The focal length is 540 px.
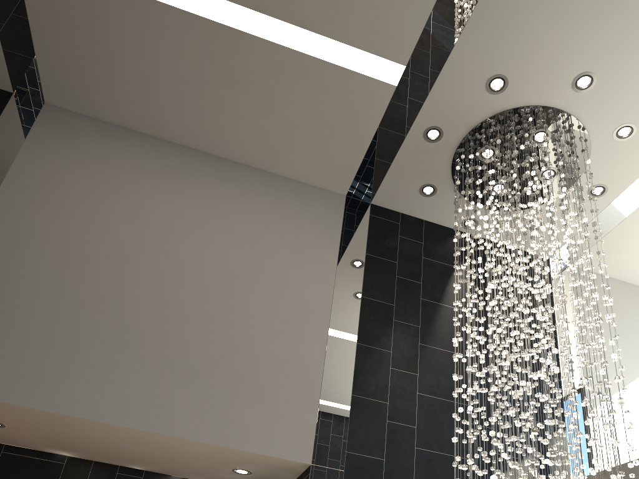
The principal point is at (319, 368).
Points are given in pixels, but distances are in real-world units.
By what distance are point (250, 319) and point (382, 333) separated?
1329mm

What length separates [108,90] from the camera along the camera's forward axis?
17.1 feet

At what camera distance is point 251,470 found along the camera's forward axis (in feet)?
16.4

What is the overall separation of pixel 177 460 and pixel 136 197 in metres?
2.58

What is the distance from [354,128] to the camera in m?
5.26

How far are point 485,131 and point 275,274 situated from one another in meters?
2.42

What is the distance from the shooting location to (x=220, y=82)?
4.99 metres

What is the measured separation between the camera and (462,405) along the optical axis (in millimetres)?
5311

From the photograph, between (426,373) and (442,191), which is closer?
(426,373)

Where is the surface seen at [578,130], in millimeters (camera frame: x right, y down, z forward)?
(2402, -2206, 4985)

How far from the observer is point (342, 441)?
15.7ft

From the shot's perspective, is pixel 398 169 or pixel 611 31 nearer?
pixel 611 31

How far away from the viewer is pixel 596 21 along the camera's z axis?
4.15m

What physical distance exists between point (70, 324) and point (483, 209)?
4.41 metres

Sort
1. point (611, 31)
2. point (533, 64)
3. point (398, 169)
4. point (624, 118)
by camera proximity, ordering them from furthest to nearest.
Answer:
point (398, 169), point (624, 118), point (533, 64), point (611, 31)

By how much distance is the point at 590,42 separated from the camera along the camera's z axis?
4.29m

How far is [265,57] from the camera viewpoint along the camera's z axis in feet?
15.5

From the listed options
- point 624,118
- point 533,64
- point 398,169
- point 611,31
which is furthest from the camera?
point 398,169

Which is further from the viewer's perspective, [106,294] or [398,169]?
[398,169]

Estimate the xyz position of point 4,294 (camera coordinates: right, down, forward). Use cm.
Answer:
(-263, -62, 449)

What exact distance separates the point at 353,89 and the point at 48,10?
269cm

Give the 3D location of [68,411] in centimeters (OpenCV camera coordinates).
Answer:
(-197, 34, 424)

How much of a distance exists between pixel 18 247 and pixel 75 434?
1707 mm
